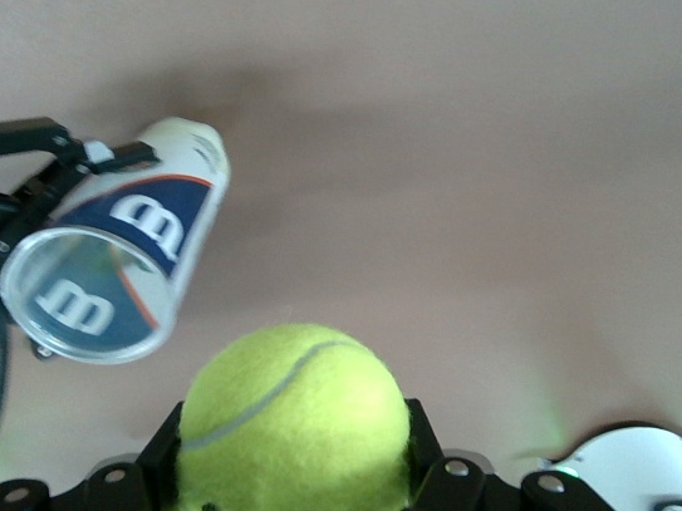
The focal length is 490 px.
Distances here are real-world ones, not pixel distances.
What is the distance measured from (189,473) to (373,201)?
0.349 m

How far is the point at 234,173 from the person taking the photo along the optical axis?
1.402 feet

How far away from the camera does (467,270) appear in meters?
0.479

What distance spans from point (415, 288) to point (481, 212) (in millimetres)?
100

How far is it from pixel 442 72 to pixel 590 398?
0.420m

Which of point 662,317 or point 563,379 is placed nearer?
point 662,317

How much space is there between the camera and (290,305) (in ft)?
1.647

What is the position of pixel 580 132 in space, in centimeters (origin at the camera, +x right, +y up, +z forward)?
(20.2, 10.4, 40.9)

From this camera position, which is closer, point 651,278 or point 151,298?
point 151,298

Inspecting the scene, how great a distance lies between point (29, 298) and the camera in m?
0.225

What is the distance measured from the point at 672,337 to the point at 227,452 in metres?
0.563

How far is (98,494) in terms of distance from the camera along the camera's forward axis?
10.5 cm

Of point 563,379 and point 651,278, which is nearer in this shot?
point 651,278

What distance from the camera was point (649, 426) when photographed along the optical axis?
59.4cm

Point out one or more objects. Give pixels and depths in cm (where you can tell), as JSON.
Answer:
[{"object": "yellow-green tennis ball", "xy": [293, 436], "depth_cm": 10.8}, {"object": "clear ball can", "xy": [127, 268]}]

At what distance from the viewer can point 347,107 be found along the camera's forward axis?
0.398 meters

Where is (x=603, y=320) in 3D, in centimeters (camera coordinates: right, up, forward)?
(27.4, -6.8, 51.3)

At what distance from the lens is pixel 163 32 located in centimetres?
36.7
